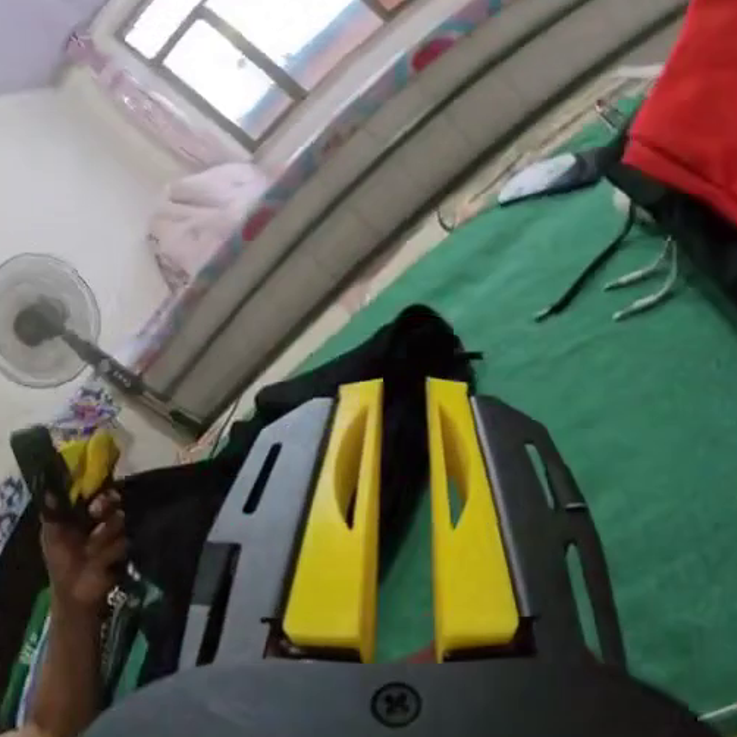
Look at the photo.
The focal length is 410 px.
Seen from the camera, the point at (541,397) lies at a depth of forty-one centimetres.
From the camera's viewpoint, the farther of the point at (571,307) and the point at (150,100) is the point at (150,100).
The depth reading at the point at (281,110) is three hundred thirty-six centimetres.
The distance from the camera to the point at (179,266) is two hundred eighty-six centimetres.
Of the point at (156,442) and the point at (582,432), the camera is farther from the point at (156,442).
